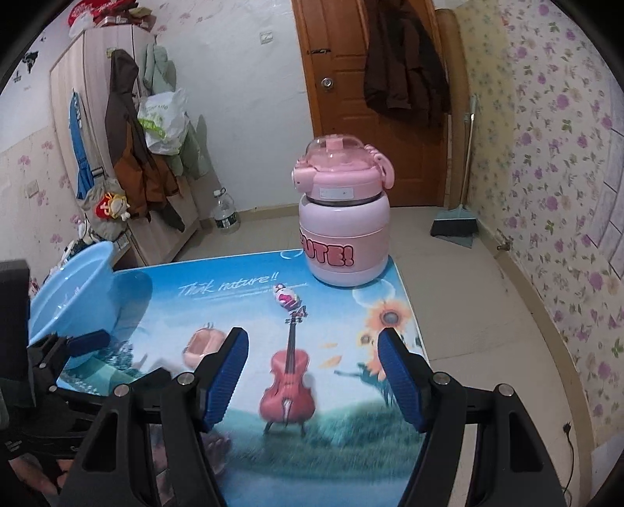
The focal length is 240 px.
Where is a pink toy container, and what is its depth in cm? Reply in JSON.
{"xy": [341, 176], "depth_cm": 20.1}
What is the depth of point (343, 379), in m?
0.182
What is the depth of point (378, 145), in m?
1.322
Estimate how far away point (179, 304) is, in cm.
28.4
